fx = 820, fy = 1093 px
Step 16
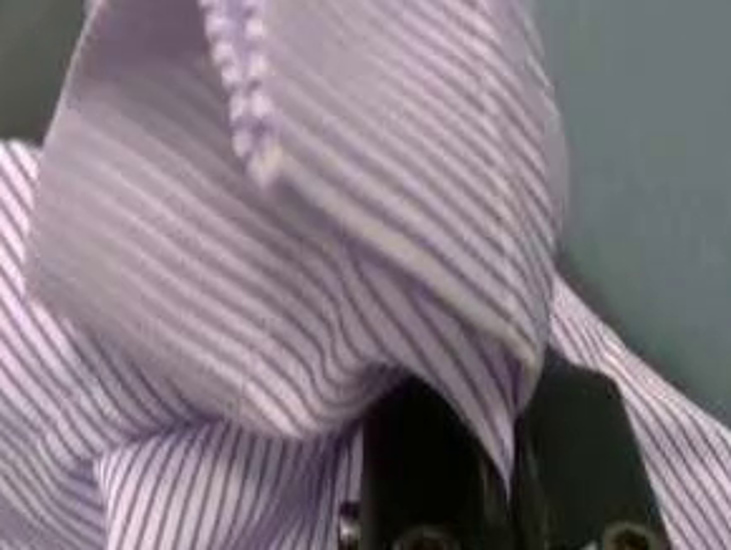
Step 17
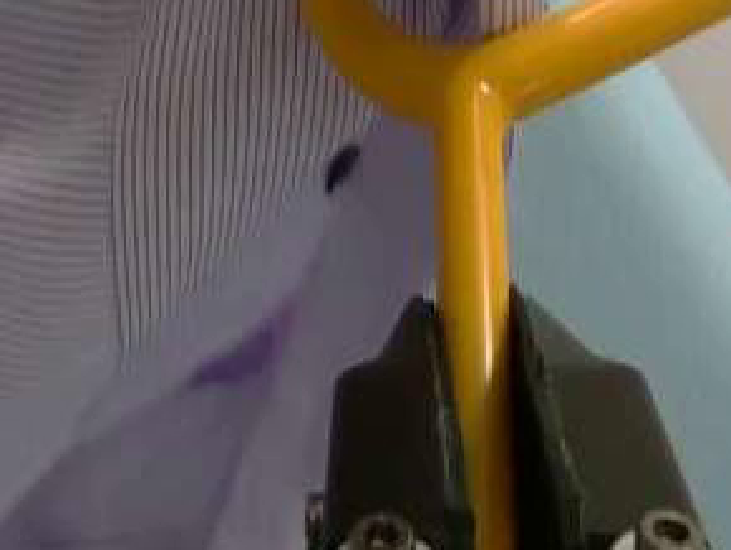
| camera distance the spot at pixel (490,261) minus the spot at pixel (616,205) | -356 millimeters |
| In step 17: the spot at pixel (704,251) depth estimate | 467 millimeters |
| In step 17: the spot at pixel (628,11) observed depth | 132 millimeters |
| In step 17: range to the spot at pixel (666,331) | 461 millimeters |
